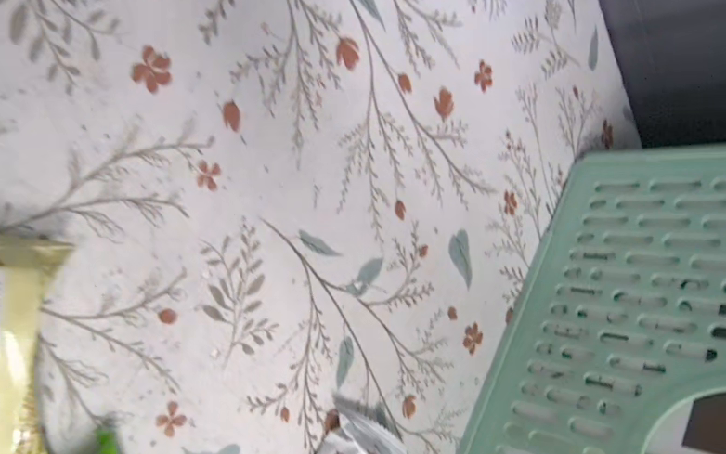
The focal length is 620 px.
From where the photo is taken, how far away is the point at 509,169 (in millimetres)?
401

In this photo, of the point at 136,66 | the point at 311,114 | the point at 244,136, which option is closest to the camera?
the point at 136,66

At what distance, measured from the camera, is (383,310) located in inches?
12.91

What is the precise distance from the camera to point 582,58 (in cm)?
45.9

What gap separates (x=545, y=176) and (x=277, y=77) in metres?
0.220

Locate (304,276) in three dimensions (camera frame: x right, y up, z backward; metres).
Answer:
(-0.029, -0.021, -0.289)

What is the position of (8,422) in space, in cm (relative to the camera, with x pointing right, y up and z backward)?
(-11.2, -5.8, -18.3)

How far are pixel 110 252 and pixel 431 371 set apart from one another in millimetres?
196

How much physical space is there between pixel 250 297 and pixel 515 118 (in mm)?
216

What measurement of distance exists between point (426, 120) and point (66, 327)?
0.213 metres

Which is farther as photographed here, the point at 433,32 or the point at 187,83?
the point at 433,32

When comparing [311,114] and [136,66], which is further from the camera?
[311,114]

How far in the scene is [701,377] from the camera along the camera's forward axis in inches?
12.91

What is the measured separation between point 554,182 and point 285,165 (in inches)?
8.77

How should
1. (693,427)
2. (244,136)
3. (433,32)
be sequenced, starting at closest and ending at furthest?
(244,136), (693,427), (433,32)

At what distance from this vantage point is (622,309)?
0.371 m

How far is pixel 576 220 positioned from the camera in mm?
423

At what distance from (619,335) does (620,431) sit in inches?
2.00

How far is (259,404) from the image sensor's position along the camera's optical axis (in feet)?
0.898

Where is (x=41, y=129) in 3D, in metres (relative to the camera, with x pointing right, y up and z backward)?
(-0.113, 0.032, -0.202)

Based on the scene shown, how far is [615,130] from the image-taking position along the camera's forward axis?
493 millimetres

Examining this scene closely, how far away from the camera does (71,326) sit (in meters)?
0.212
